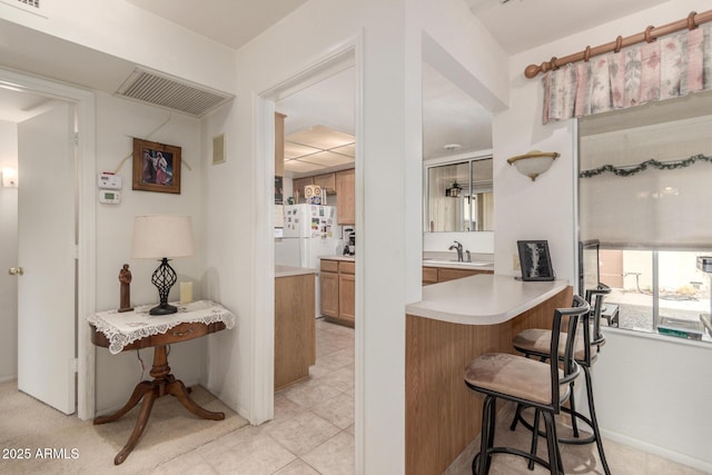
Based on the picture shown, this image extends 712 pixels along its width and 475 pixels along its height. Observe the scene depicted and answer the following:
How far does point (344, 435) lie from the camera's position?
82.2 inches

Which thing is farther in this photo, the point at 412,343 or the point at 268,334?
the point at 268,334

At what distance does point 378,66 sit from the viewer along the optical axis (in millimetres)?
1504

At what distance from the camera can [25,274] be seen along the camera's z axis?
2.57 meters

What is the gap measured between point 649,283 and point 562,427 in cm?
104

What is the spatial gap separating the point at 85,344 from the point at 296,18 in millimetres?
2418

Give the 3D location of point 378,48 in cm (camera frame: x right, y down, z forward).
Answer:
(10, -84, 151)

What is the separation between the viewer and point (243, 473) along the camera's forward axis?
1.73 meters

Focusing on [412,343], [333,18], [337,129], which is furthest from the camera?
[337,129]

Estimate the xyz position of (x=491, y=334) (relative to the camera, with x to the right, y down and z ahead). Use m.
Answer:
(0.85, 0.61, 2.13)

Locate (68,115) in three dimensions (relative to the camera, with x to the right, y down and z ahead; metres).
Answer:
(-1.89, -0.80, 2.22)

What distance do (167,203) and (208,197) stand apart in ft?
0.98

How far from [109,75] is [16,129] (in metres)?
1.67

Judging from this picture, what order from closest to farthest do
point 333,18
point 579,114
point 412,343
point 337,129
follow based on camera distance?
point 412,343 → point 333,18 → point 579,114 → point 337,129

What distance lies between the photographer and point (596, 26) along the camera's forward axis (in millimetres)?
2041

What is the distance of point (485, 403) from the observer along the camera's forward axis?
57.3 inches

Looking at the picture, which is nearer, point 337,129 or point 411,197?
point 411,197

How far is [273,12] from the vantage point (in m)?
1.94

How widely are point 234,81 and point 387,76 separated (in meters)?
1.36

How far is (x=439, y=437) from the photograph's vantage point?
5.43 feet

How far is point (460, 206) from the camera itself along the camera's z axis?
14.4 feet

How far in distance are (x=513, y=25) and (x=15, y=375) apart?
452cm

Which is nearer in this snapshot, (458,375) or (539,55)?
(458,375)
